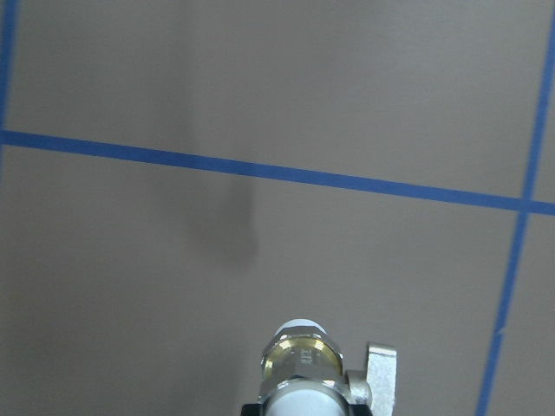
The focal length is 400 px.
est. distance the spot at pixel [521, 209] to the spot at pixel [55, 69] (inches): 14
distance between the spot at pixel [190, 219] and the spot at pixel [516, 218] (inches): 10
camera depth of the spot at pixel [516, 218] (inches): 13
the spot at pixel [521, 209] camera distance (inches): 13
camera range to the spot at pixel [55, 69] (inches): 11
